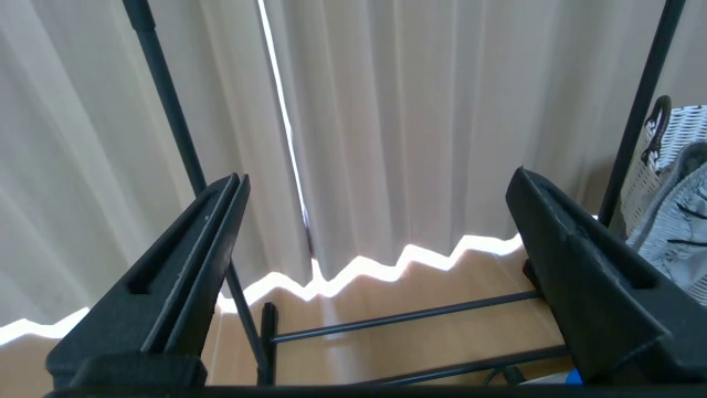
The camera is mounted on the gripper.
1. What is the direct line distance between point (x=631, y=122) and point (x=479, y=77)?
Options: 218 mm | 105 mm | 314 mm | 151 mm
314 mm
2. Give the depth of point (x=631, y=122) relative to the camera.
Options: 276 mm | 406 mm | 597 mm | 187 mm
597 mm
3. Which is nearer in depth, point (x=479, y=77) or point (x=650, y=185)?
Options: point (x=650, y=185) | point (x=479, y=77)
point (x=650, y=185)
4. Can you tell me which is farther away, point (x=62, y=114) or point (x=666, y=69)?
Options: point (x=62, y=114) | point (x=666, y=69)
point (x=666, y=69)
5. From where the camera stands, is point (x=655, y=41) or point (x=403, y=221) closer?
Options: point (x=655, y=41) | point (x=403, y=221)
point (x=655, y=41)
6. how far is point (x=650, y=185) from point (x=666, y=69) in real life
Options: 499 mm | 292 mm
499 mm
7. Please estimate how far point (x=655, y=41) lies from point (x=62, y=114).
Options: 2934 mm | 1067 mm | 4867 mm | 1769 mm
1067 mm
